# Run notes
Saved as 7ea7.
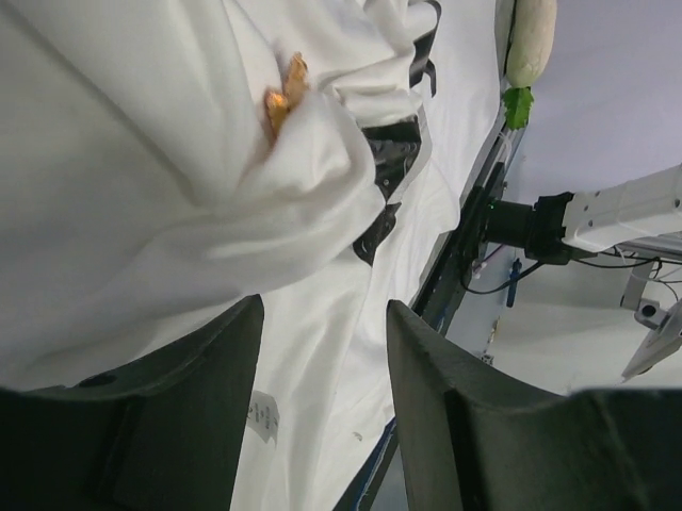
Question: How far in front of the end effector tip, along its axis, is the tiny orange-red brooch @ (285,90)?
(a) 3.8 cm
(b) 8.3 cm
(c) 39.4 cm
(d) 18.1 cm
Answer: b

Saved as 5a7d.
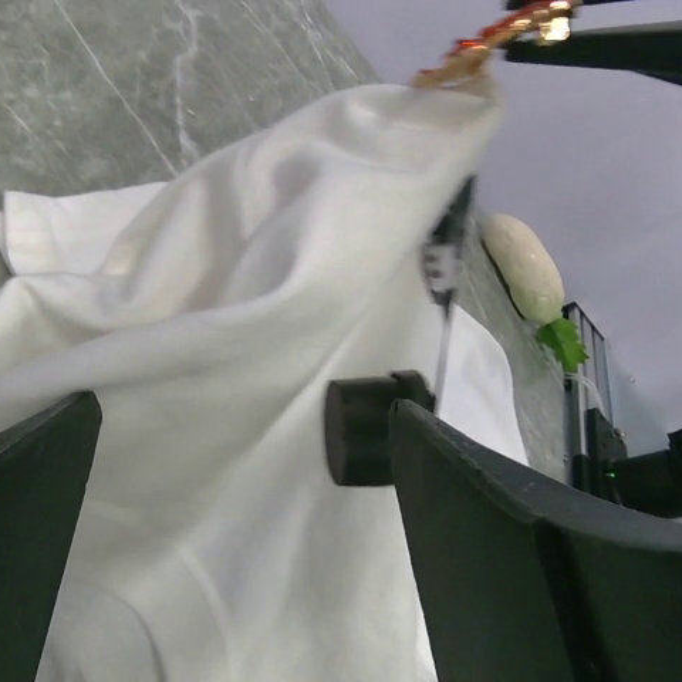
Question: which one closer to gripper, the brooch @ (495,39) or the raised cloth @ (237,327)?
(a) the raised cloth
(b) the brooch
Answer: a

